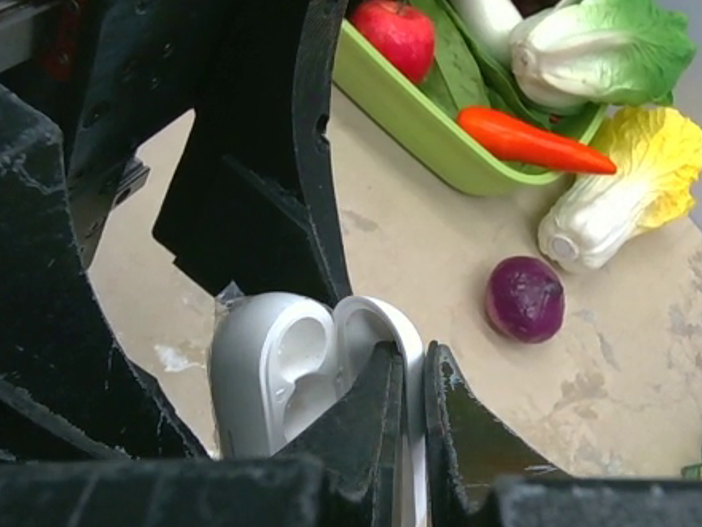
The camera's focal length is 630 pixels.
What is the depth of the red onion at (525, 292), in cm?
53.5
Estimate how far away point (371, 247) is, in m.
0.518
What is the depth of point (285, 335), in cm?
13.2
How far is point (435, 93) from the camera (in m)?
0.562
